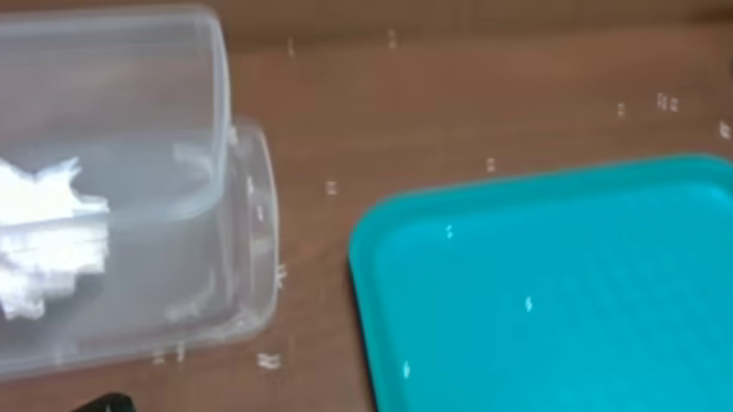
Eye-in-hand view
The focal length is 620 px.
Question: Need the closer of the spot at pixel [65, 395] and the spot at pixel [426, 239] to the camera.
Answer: The spot at pixel [65, 395] is closer to the camera.

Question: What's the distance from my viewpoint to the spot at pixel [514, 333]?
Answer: 348 millimetres or so.

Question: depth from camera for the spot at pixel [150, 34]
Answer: 397 millimetres.

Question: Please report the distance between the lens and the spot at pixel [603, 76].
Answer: Looks like 542 millimetres.

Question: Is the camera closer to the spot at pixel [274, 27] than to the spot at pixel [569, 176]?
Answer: nope

